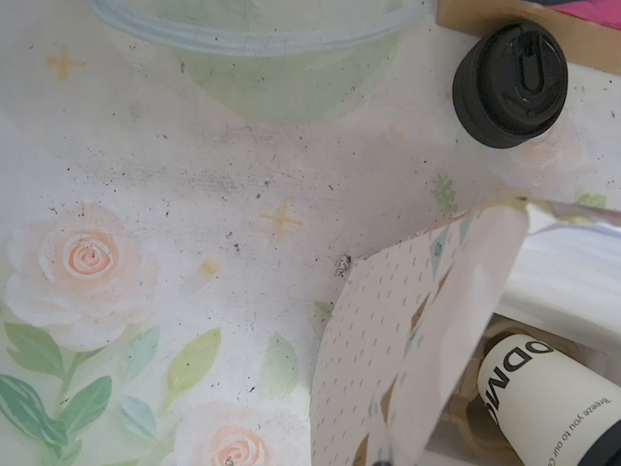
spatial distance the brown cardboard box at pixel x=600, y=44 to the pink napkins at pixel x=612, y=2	31 millimeters
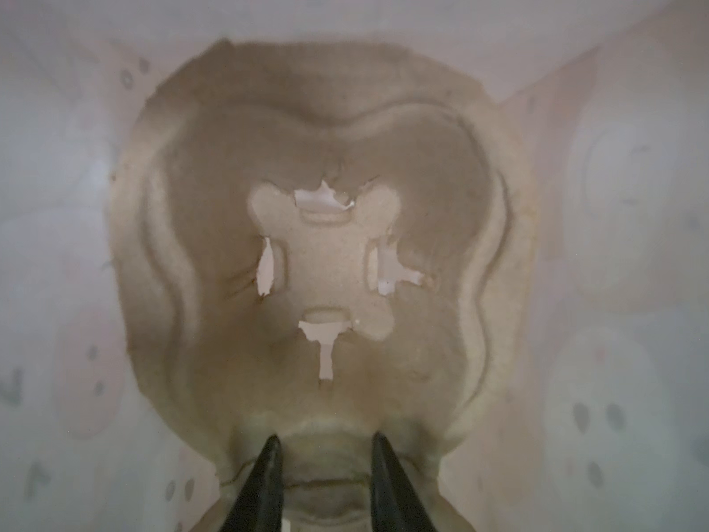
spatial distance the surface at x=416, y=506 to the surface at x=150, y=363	78 millimeters
